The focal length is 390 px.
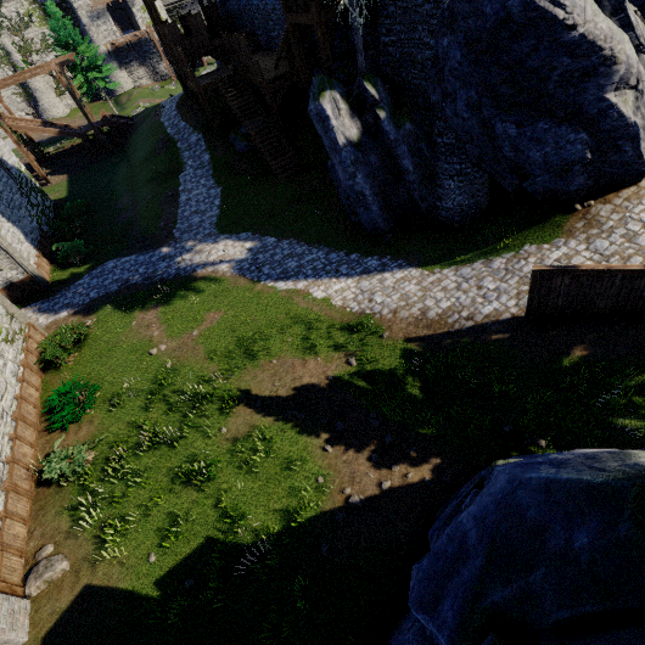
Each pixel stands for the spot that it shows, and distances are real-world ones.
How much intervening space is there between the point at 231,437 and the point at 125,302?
1108 cm

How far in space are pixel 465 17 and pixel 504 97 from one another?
2.42m

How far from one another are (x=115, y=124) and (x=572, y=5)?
131 feet

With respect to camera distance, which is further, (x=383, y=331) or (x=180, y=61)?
(x=180, y=61)

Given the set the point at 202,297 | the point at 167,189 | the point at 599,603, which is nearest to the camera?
the point at 599,603

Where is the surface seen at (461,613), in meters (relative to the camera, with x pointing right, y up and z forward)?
(1.94, -4.06, 5.46)

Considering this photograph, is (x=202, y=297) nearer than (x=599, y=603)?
No

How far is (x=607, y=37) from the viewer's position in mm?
9454

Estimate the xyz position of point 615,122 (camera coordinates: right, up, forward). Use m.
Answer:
(8.18, 5.59, 10.65)

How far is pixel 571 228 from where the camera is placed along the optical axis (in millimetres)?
12507

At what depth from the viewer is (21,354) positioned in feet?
55.7

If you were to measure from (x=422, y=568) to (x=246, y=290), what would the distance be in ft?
43.6

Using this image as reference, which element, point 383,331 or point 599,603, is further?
point 383,331

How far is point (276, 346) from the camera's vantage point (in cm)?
1496

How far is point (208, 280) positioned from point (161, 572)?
12.4 metres

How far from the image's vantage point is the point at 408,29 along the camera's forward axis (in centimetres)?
1550

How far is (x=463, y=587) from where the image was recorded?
5.78 m

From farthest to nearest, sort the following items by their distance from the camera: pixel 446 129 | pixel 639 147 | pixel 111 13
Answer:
pixel 111 13 → pixel 446 129 → pixel 639 147

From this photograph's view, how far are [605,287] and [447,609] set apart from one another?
8.53 m

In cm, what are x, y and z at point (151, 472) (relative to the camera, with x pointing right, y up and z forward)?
(-534, -469, 1234)

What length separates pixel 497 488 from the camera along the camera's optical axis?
6429mm

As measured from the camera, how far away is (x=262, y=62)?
85.4 ft

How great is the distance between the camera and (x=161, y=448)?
1291cm
